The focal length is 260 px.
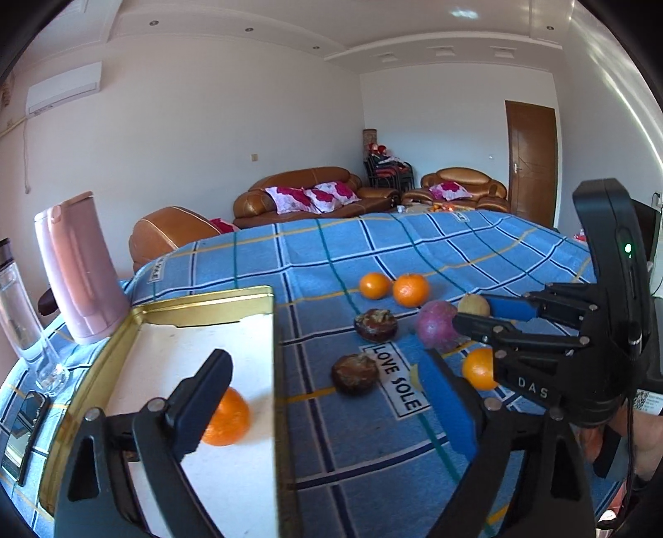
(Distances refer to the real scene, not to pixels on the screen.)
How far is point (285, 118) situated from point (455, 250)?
10.622ft

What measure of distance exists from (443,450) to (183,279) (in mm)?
422

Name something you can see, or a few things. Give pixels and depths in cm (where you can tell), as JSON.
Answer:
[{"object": "phone", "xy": [29, 418]}, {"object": "purple fruit", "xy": [435, 325], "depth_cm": 20.7}, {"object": "clear bottle", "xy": [17, 302]}, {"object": "yellow-brown fruit", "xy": [473, 304], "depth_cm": 16.9}, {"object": "gold tin tray", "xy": [265, 306]}, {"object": "pink jug", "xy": [81, 269]}]

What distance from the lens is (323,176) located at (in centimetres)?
315.5

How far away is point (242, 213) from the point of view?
2.50 m

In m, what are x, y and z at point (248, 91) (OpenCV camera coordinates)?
(-0.886, -2.259, 2.262)

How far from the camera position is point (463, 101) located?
2.81m

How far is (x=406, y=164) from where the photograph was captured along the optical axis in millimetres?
3764

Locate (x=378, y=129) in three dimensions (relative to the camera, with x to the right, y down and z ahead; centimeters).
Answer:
(99.9, -278.5, 392.0)

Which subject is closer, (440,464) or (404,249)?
(440,464)

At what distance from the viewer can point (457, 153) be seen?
3.29 metres

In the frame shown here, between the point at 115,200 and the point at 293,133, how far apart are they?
7.674ft

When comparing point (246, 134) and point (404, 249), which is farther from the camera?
point (246, 134)

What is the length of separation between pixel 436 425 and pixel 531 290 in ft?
0.94

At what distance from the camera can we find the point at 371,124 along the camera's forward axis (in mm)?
3945

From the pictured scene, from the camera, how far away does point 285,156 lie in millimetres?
2949

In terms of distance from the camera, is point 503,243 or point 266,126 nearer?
point 503,243

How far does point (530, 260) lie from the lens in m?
0.35
